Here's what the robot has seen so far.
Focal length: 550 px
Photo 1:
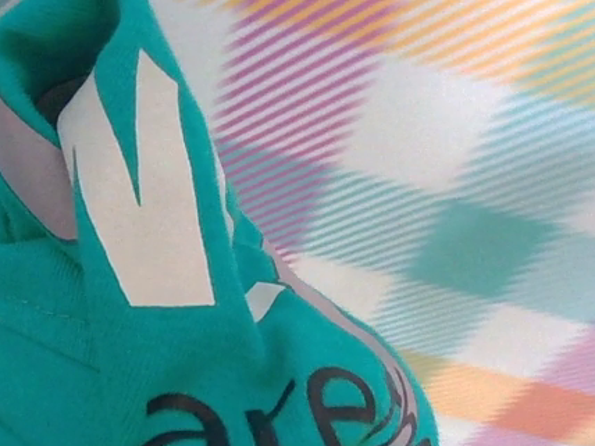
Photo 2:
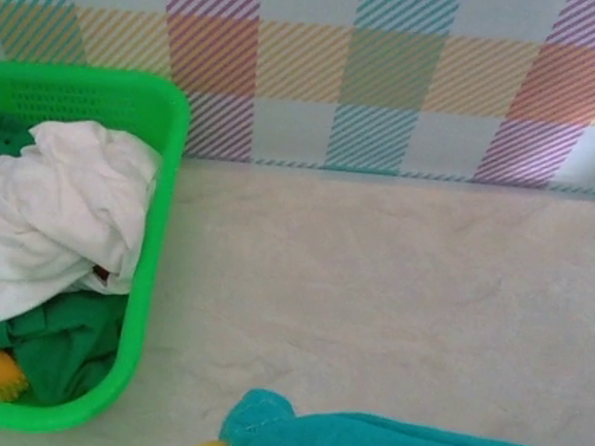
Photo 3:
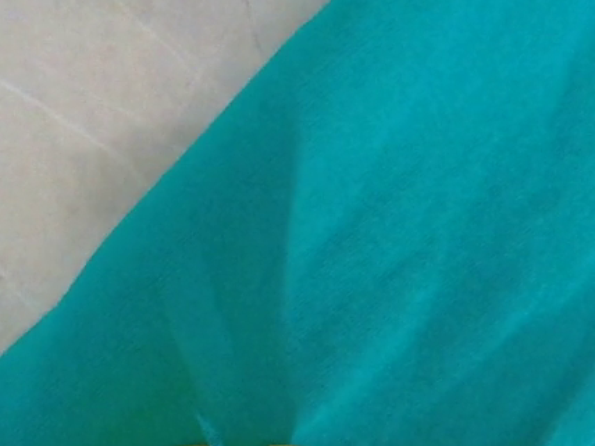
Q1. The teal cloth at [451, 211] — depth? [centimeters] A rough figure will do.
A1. 10

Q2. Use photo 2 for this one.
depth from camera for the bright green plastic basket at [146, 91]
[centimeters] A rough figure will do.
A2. 55

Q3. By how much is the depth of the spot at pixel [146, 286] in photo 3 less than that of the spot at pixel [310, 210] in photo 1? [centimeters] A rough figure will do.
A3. 34

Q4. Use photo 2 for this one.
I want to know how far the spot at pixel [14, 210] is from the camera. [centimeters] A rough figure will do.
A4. 40

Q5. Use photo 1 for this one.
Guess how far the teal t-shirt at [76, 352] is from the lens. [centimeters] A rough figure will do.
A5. 7

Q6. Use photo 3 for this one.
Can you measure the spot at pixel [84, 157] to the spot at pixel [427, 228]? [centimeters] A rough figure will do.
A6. 6

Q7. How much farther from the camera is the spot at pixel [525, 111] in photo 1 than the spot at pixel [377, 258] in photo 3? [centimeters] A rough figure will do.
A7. 28

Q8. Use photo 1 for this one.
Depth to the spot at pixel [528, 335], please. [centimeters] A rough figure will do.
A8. 50

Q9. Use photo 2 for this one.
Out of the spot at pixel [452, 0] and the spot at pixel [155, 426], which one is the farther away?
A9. spot at pixel [452, 0]

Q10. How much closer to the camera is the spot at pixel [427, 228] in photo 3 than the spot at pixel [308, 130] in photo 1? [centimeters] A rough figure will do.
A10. 29

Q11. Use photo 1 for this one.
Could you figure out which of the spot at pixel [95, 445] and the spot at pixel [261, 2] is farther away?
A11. spot at pixel [261, 2]

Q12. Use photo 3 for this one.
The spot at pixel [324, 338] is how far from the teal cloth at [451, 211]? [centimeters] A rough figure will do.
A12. 3

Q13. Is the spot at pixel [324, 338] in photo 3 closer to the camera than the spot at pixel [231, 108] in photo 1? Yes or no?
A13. yes

